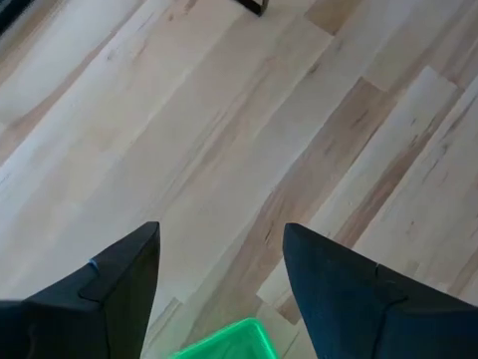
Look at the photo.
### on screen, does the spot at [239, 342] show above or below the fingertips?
below

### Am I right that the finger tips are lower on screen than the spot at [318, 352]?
no

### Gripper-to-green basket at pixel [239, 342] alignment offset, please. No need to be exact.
right 26 mm / down 175 mm

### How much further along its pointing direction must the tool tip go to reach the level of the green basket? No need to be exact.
123 mm

